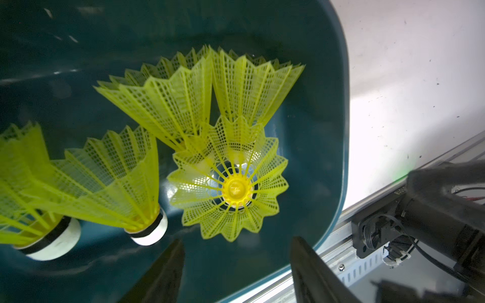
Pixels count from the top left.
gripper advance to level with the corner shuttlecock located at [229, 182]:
4.5 cm
